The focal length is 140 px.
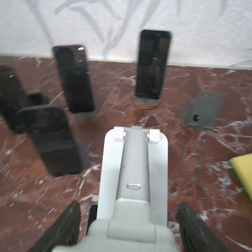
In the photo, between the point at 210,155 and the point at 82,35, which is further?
the point at 82,35

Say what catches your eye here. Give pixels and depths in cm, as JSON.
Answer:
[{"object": "white stand", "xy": [134, 157], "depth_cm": 10.7}]

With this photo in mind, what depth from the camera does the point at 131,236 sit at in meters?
0.07

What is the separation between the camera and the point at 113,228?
0.233ft

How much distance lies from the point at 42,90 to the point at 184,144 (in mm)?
459

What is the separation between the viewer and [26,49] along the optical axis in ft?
1.92

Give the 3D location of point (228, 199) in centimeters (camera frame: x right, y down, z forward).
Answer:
(21.3, 14.4, 29.0)

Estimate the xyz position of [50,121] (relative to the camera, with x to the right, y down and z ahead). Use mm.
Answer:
(-124, -6, 234)

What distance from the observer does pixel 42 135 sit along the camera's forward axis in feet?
0.80

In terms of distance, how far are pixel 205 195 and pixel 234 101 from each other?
28.7 centimetres

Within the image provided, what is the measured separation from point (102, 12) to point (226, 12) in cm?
36.7

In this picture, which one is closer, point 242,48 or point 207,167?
point 207,167

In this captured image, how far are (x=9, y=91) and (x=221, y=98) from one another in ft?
1.55

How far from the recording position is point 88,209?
290 millimetres

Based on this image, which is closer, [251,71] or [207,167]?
[207,167]

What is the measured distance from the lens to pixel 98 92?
45.4 centimetres

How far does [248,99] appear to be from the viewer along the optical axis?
1.388ft

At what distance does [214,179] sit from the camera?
0.31 meters
